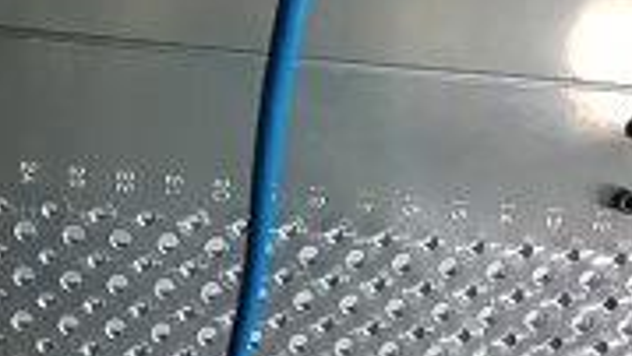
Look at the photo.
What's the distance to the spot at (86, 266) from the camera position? 17 in from the camera.
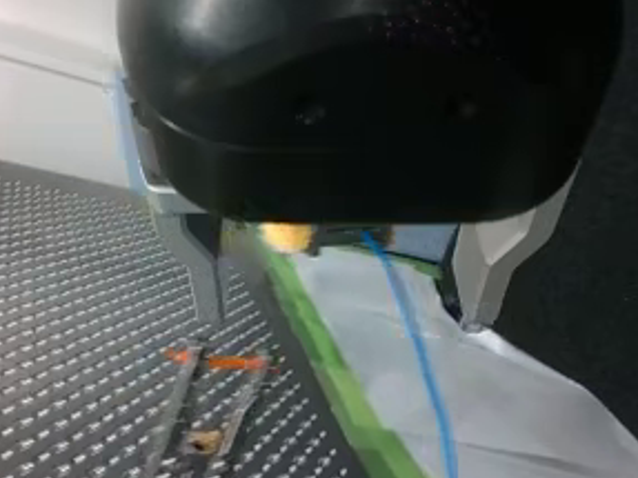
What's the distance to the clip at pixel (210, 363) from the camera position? 9 in from the camera.
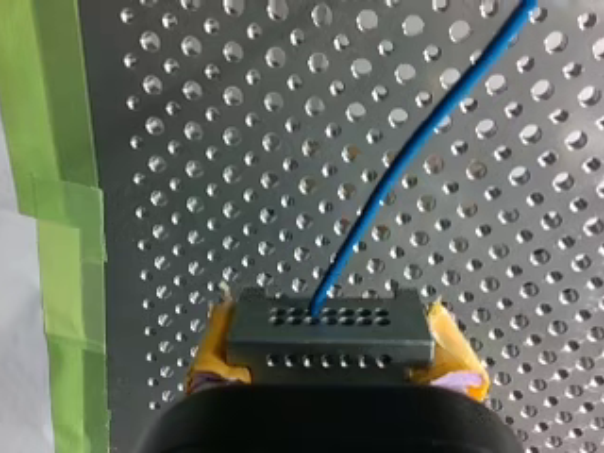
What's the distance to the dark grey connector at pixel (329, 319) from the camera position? 5 in from the camera.
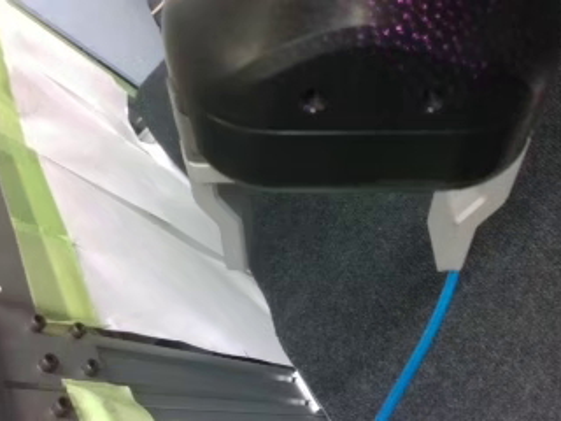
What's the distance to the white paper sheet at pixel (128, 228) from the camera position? 21 in from the camera.
